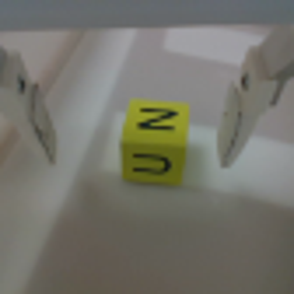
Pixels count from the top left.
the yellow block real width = 3.2 centimetres
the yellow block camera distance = 20.0 centimetres
